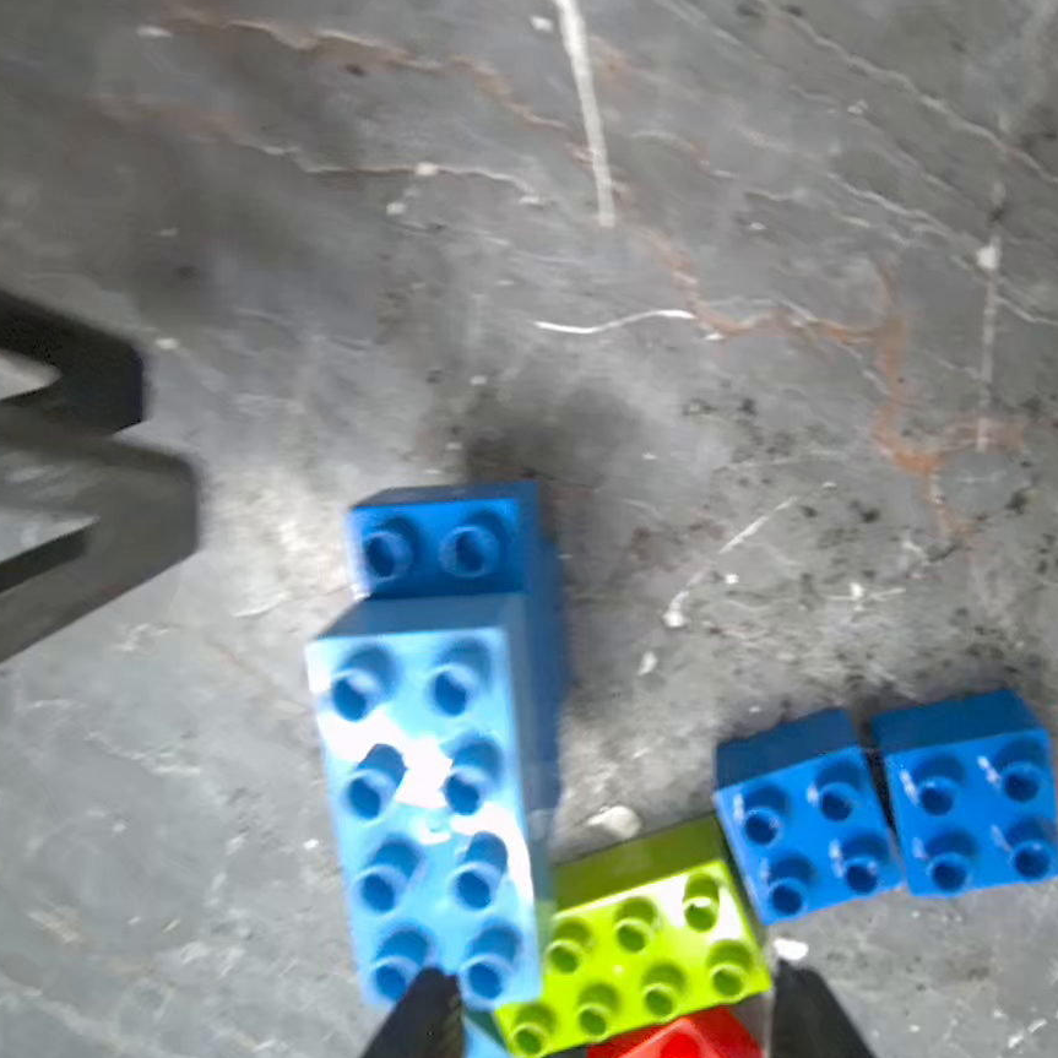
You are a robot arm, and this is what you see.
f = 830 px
Could you work out the distance between the blue toy block at column 797, row 801 and the lime green brick at column 658, row 934?
The blue toy block at column 797, row 801 and the lime green brick at column 658, row 934 sit about 1.7 inches from each other.
Quick one: is the blue toy block at column 797, row 801 under 2.7 inches wide? Write 1 for yes and 0 for no.
1
Estimate depth: the blue toy block at column 797, row 801.
Measured from the camera, the blue toy block at column 797, row 801 is 6.8 inches away.
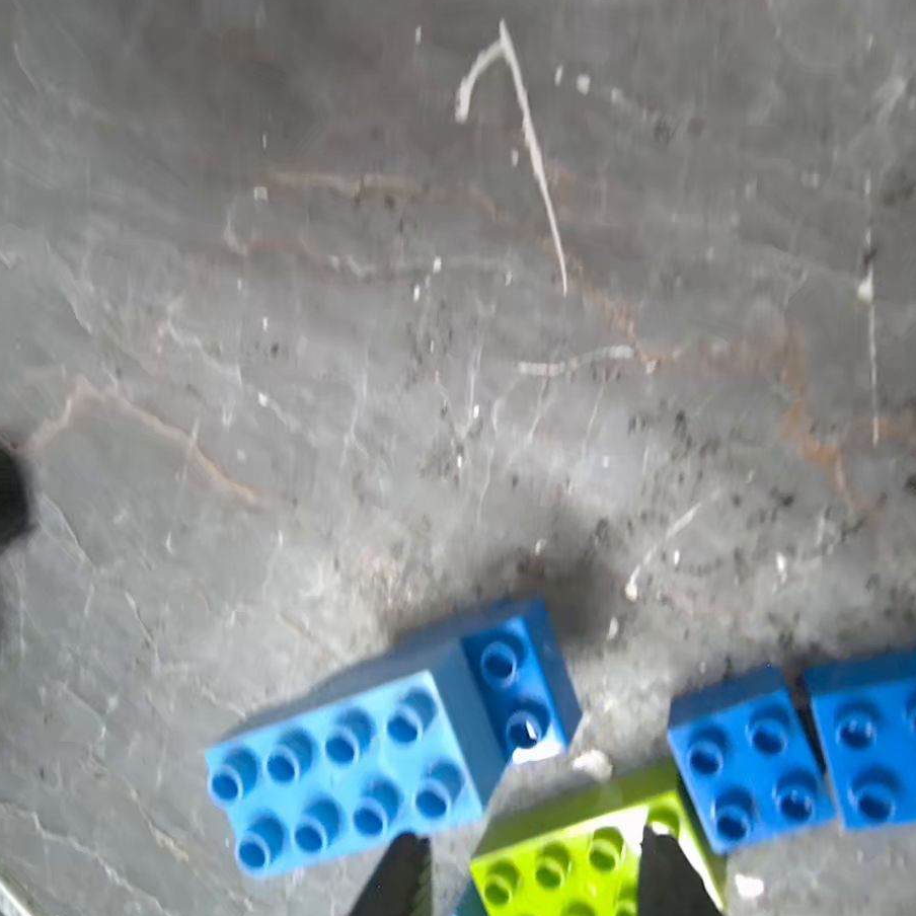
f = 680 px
Could you work out the distance between the blue toy block at column 750, row 766 and the light blue brick at column 371, row 762?
The blue toy block at column 750, row 766 and the light blue brick at column 371, row 762 sit about 3.6 inches from each other.
Estimate depth: the blue toy block at column 750, row 766.
Measured from the camera, the blue toy block at column 750, row 766 is 6.6 inches away.
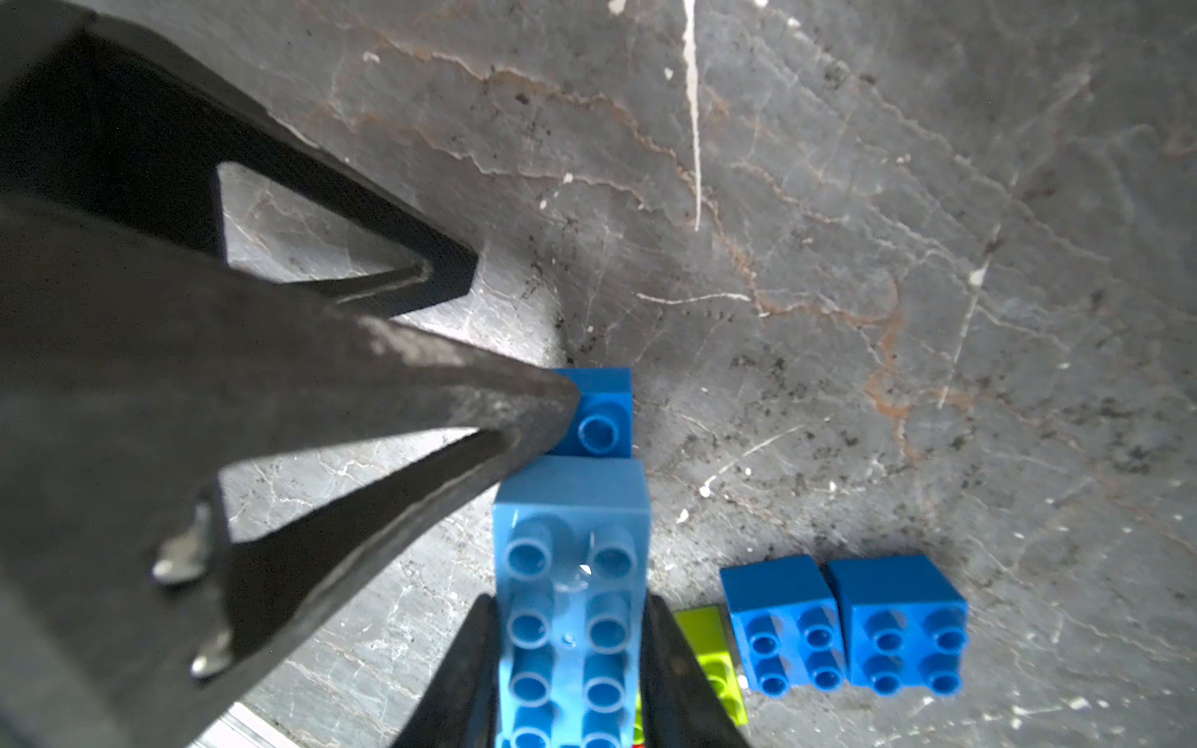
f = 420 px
Could you work out the distance between the light blue brick at column 571, row 507 and the blue square at column 783, row 609?
The light blue brick at column 571, row 507 and the blue square at column 783, row 609 sit about 3.6 inches from each other.
Estimate depth: the blue square at column 783, row 609.
Measured from the camera, the blue square at column 783, row 609 is 5.2 inches away.
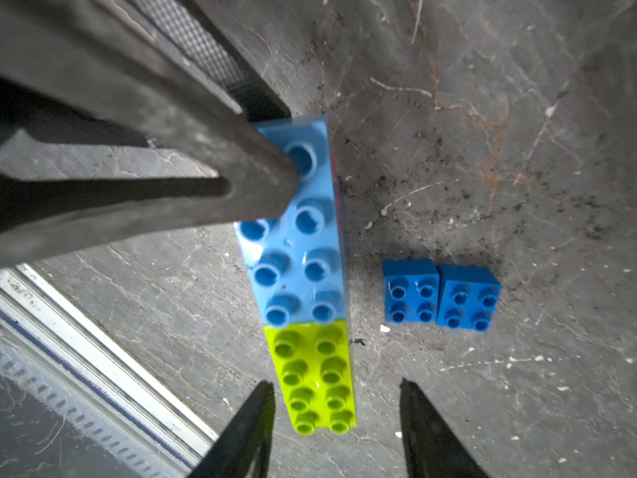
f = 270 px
Estimate depth: the small blue brick at column 411, row 278.
Measured from the camera, the small blue brick at column 411, row 278 is 6.2 inches away.
